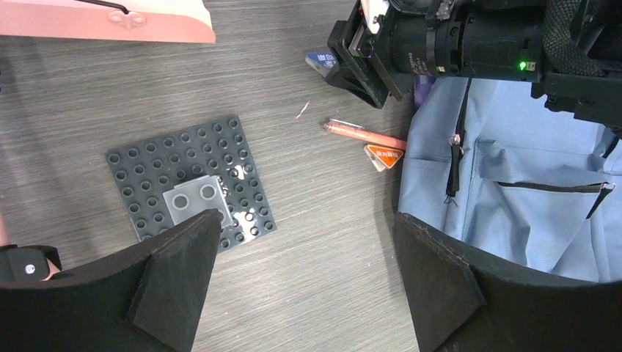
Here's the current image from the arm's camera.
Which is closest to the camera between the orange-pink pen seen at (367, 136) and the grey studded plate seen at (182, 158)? the grey studded plate
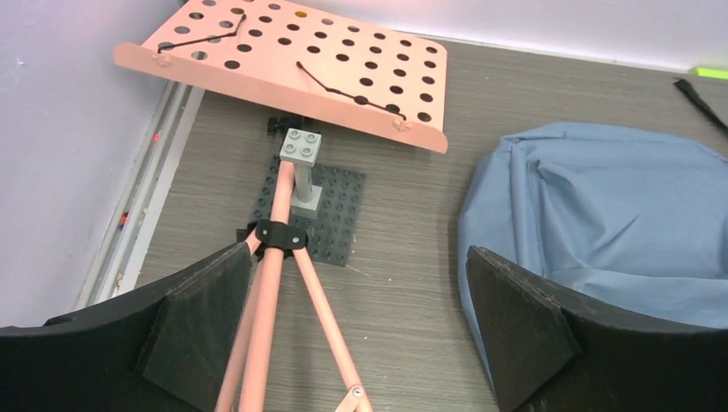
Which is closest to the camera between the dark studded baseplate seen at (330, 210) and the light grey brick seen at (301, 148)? the light grey brick
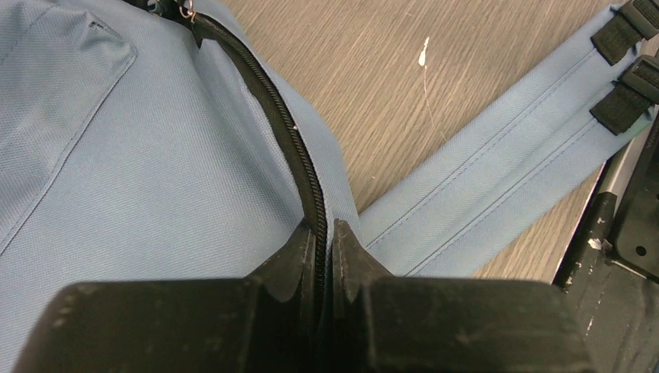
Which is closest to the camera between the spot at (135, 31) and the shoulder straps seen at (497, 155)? the spot at (135, 31)
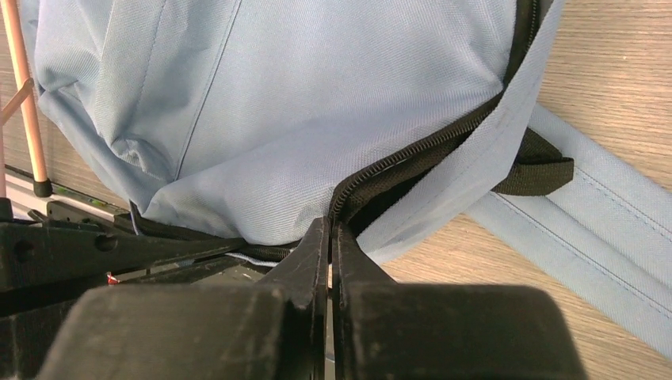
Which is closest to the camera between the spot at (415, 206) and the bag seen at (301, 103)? the spot at (415, 206)
